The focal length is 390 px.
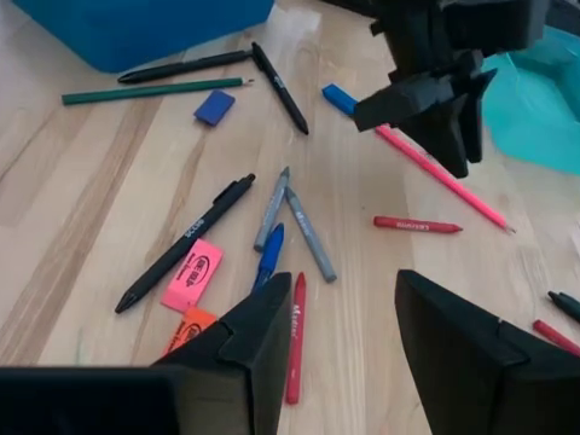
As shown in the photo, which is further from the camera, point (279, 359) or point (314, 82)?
point (314, 82)

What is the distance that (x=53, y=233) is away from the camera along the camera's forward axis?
0.255 meters

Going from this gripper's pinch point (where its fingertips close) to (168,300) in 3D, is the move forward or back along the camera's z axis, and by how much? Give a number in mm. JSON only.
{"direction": "forward", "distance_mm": 136}

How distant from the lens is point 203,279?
0.257 metres

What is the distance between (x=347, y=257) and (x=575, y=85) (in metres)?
0.513

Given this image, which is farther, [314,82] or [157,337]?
[314,82]

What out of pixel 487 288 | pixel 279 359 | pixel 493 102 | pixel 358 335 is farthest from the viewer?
pixel 493 102

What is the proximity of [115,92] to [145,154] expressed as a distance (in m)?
0.072

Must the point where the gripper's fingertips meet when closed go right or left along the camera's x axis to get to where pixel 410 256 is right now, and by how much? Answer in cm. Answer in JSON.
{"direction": "right", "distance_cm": 8.4}

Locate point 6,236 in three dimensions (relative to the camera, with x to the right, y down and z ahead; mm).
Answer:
(-174, 12, 246)

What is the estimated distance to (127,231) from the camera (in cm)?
26.9

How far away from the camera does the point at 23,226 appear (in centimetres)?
25.2

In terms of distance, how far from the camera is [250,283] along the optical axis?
0.269m

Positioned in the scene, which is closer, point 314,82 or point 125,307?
point 125,307

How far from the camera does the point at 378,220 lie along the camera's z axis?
328 millimetres

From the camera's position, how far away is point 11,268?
0.235 meters

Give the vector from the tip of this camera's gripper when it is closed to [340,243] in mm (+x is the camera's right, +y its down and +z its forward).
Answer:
(25, 1, 200)

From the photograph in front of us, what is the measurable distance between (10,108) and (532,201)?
48.9 centimetres

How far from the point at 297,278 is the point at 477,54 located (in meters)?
0.216

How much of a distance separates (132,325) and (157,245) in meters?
0.057

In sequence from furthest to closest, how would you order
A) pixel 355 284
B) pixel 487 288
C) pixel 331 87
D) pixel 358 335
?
1. pixel 331 87
2. pixel 487 288
3. pixel 355 284
4. pixel 358 335

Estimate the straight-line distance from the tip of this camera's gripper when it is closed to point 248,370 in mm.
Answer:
54

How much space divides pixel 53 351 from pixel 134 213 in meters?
0.100

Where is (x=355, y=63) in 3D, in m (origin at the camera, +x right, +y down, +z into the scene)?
(0.081, -0.190, 0.481)

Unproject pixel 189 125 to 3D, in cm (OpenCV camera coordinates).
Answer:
(-8.7, -8.0, 34.4)

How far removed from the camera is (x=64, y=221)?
0.858 feet

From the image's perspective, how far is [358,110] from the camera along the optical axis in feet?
0.916
